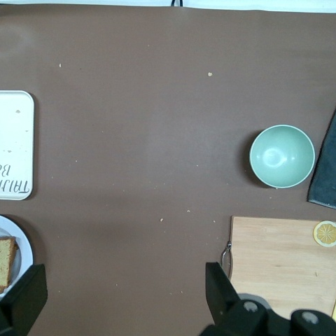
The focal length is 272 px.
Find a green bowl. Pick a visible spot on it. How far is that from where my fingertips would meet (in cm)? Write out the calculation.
Where the fingertips would meet: at (126, 267), depth ≈ 16.4 cm
Green bowl: at (282, 156), depth ≈ 60.6 cm
Forward = object depth − fingertip depth = 60.6 − 16.4 = 44.2 cm
Right of the fingertips ≈ 32.2 cm
Down from the fingertips ≈ -8.8 cm
Distance = √(forward² + right² + down²) = √(44.2² + 32.2² + (-8.8)²) = 55.4 cm
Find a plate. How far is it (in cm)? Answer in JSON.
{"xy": [17, 237], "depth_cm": 63.9}
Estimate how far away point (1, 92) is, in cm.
66.4
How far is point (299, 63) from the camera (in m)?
0.613
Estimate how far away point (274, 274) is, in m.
0.612
